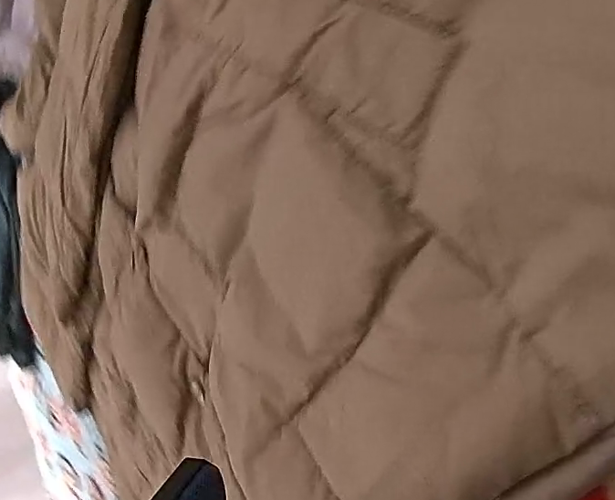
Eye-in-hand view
Tell me the distance from the viewpoint to point (529, 104).
12.6 centimeters

From this vantage point, how far off is point (140, 481)?
41.4 centimeters

Point (99, 99) or point (350, 420), which one's closer?
point (350, 420)

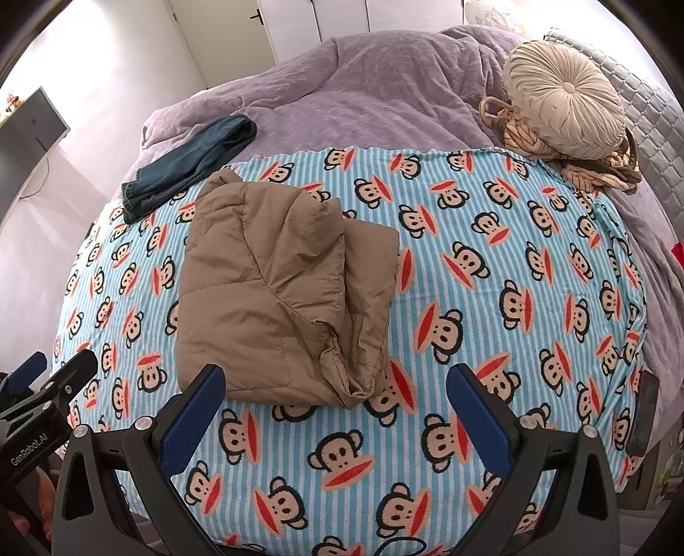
Tell me the distance from the viewpoint to point (272, 144).
60.1 centimeters

From this vantage point, how far off is point (281, 149)?
58.4 centimeters

Point (391, 353) or point (241, 346), which one's closer?
point (241, 346)

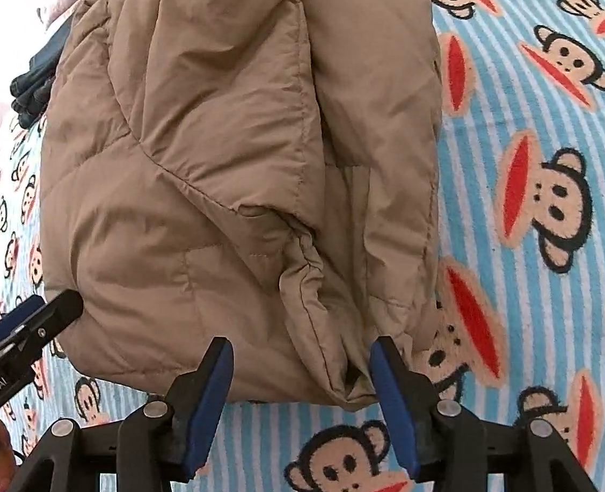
Tell me the distance from the viewpoint to point (376, 175).
12.7 centimeters

From this vantage point, how far off is point (293, 395)?
13.0 centimeters

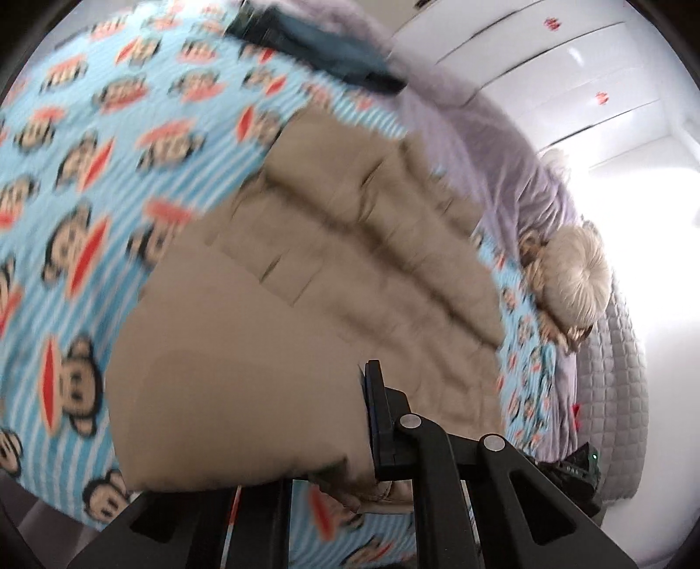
Tell me the distance from the viewpoint to point (362, 73).
46.2 centimeters

From this vantage point, how far off is point (314, 189)?
27.4 centimeters

